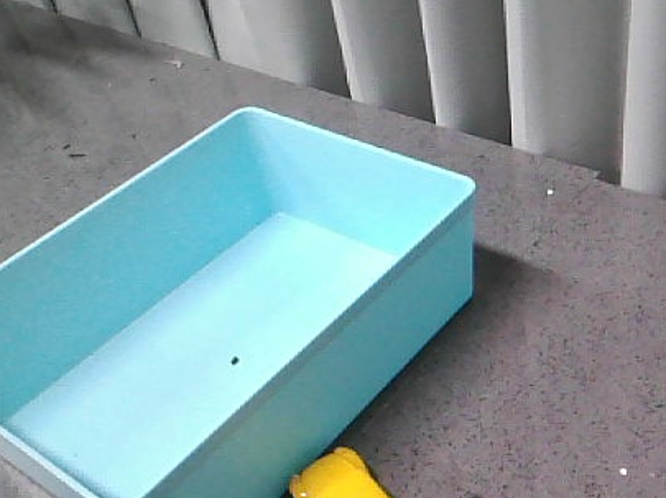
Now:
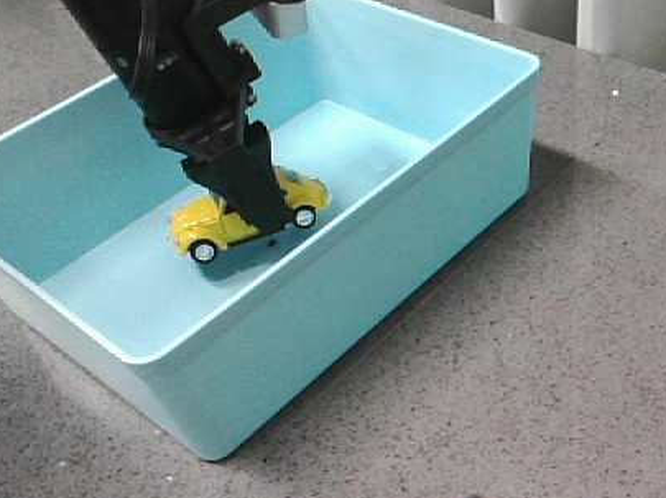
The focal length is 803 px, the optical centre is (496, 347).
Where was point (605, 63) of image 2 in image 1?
[540, 163]
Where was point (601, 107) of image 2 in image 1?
[537, 207]
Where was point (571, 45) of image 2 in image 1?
[507, 146]
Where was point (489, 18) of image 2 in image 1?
[430, 123]
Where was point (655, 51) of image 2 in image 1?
[584, 150]
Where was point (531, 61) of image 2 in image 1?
[469, 184]
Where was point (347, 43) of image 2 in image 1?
[297, 165]
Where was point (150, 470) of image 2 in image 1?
out of view
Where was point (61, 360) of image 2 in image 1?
[37, 492]
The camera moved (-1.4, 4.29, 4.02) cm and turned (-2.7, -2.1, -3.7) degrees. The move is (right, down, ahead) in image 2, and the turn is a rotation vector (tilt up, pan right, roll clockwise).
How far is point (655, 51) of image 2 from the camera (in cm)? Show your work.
In image 1: (584, 150)
Lens distortion: small
With the camera's turn undone = (584, 150) rotated by (2.7, 2.1, 3.7) degrees = (629, 115)
Shift in y = 115 - 51 = 64 px
Pixels from centre = 115 - 347 = -232 px
Depth = (focal length * move down - pixels from centre * move ahead) / shift = (803 * 4.29 - (-232) * 4.02) / 64 = (3444.87 - (-932.64)) / 64 = 4377.51 / 64 = 68.4 cm
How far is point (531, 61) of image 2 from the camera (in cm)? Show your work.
In image 1: (469, 184)
Lens distortion: small
With the camera's turn undone = (469, 184) rotated by (2.7, 2.1, 3.7) degrees = (510, 144)
Shift in y = 144 - 61 = 83 px
Pixels from centre = 144 - 347 = -203 px
Depth = (focal length * move down - pixels from centre * move ahead) / shift = (803 * 4.29 - (-203) * 4.02) / 83 = (3444.87 - (-816.06)) / 83 = 4260.93 / 83 = 51.3 cm
